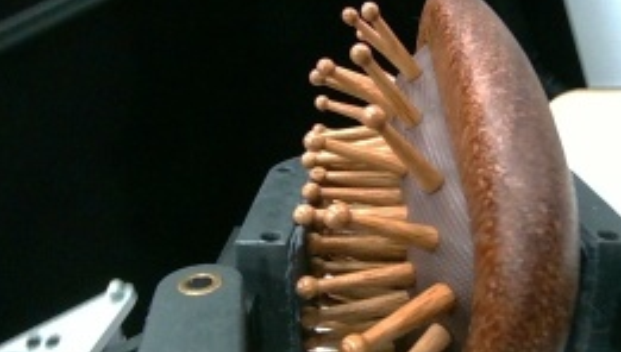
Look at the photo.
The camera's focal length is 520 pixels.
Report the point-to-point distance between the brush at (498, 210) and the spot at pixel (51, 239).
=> around 1.29 m
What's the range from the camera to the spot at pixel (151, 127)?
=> around 1.22 m
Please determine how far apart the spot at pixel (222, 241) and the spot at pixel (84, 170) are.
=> around 0.36 m
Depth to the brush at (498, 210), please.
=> around 0.07 m
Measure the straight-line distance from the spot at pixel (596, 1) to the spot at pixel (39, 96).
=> around 1.48 m
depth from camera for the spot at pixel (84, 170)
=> around 1.19 m
